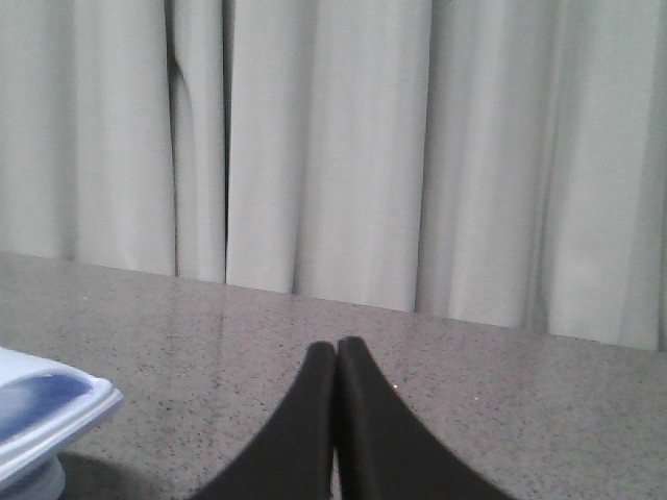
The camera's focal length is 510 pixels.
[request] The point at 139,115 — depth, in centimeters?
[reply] 69.0 cm.
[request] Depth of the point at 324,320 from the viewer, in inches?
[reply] 24.1 in.
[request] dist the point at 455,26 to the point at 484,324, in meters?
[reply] 0.365 m.
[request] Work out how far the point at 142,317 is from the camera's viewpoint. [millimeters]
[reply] 575 mm.
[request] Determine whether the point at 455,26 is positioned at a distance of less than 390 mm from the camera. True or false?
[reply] False.
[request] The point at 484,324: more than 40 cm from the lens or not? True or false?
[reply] True.
